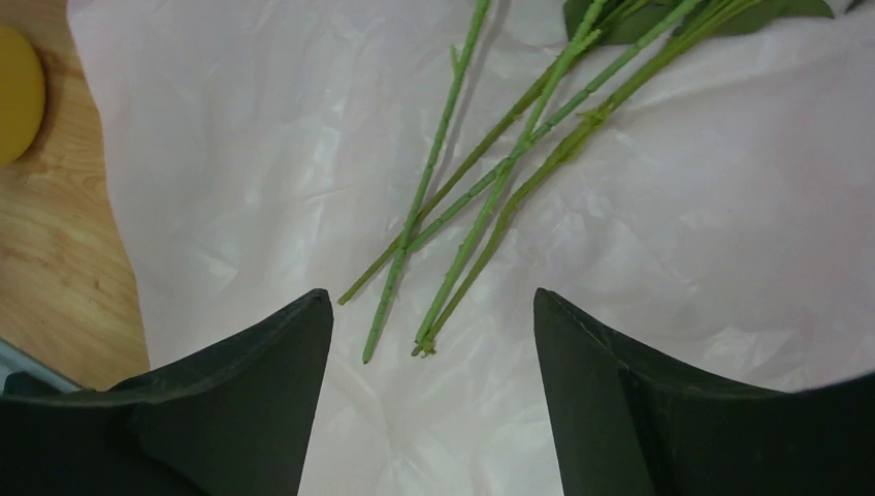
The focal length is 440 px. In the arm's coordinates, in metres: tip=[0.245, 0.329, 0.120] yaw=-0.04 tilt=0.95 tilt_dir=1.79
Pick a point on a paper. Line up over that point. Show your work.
Paper: at (697, 231)
Spot straight below the gripper: (488, 281)
Error right in the image ≈ 0.103 m
Error up in the image ≈ 0.024 m
Image right, in the arm's axes = (cos(yaw), sin(yaw)) = (cos(-0.04), sin(-0.04)) = (0.999, -0.040)
Image up, in the arm's axes = (-sin(yaw), cos(yaw)) = (0.040, 0.999)
Move = error right · image right + error up · image up = 0.103 · (0.999, -0.040) + 0.024 · (0.040, 0.999) = (0.104, 0.020) m
Target = tip + move = (0.245, 0.329) + (0.104, 0.020) = (0.349, 0.349) m
Length of the move = √(0.104² + 0.020²) = 0.106 m
Lined up already (within 0.02 m)? 0.106 ≥ 0.02, so no
